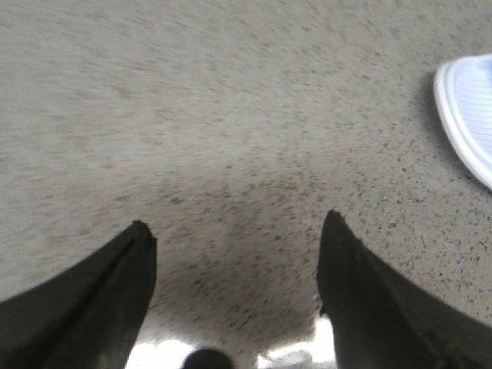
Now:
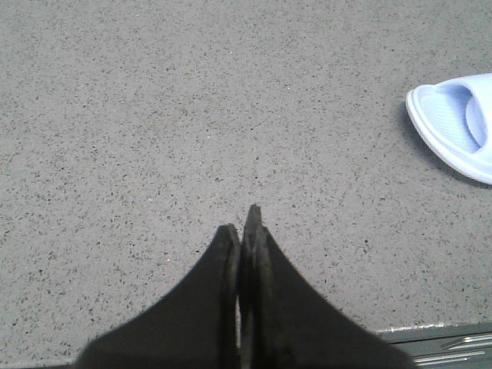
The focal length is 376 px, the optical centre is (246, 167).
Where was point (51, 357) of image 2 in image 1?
out of view
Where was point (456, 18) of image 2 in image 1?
out of view
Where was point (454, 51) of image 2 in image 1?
out of view
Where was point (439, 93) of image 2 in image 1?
[481, 69]
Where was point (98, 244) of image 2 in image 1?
hidden
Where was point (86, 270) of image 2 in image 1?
hidden
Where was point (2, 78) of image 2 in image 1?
out of view
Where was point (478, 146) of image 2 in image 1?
out of view
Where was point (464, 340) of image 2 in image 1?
out of view
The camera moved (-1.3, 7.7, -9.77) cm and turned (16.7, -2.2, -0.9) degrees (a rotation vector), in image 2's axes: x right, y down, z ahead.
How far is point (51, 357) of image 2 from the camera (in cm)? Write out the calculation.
Match in image 1: out of view, so can't triangulate
Depth ≈ 24.5 cm
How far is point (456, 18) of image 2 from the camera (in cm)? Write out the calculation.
Match in image 1: out of view, so can't triangulate
Depth ≈ 43.5 cm
